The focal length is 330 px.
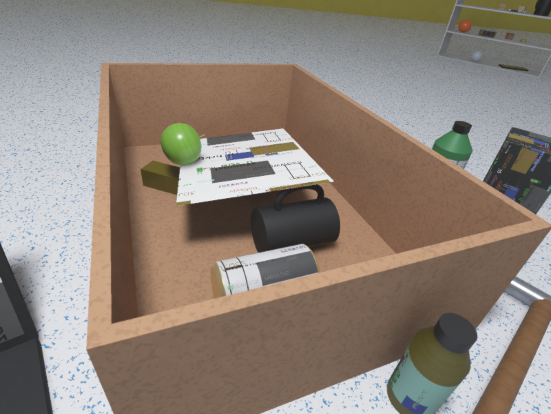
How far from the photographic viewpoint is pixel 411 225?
478mm

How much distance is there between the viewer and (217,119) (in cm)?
75.3

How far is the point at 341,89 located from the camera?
1231 millimetres

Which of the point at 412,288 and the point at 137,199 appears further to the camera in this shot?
the point at 137,199

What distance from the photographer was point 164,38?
165.1 cm

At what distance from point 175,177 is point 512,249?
47.7cm

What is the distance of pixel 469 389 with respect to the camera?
0.357 metres

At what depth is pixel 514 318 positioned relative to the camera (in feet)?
1.446

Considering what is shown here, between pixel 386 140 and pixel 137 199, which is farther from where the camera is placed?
pixel 137 199

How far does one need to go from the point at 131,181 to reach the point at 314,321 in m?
0.481

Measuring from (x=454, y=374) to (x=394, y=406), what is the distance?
0.285 feet

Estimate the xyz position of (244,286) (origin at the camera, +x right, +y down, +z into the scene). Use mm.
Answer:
(-34, 86, 364)

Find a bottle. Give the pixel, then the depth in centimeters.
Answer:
(432, 366), 28.1 centimeters

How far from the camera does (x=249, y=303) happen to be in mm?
213

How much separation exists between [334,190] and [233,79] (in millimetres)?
324

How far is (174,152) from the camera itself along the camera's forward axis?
512 mm

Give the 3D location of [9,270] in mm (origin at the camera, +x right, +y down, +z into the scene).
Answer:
(-258, 61, 322)

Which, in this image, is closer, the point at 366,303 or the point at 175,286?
the point at 366,303

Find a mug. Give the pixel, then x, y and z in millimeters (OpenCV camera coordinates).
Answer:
(295,222), at (28, 21, 456)
